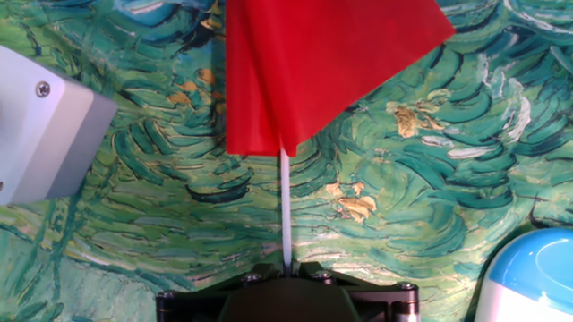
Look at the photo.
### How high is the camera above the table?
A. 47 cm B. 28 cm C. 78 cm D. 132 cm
B

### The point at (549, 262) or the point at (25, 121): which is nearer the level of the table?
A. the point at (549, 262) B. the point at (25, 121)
A

